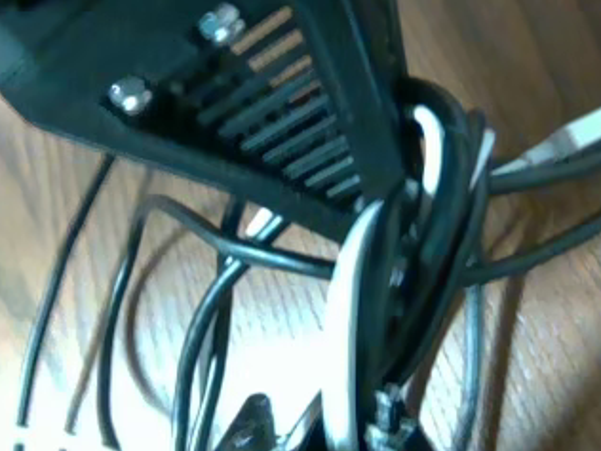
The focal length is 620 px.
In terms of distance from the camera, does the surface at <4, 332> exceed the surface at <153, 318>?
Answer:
Yes
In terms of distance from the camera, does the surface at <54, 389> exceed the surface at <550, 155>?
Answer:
Yes
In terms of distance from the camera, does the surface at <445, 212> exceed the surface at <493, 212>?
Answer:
No
